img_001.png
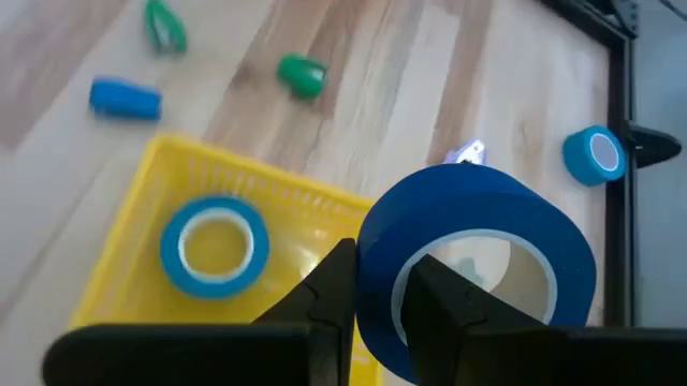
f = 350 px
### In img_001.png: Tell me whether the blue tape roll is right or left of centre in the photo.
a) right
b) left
b

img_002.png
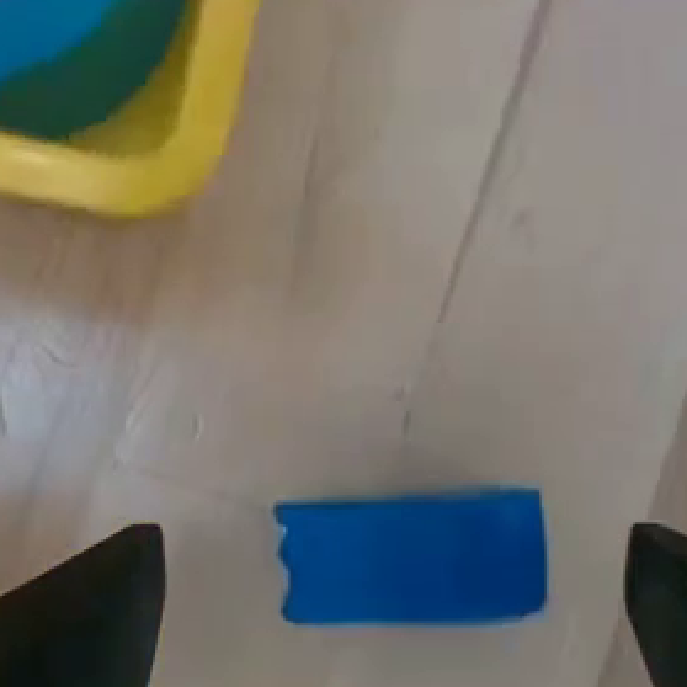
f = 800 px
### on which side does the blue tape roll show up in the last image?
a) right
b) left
b

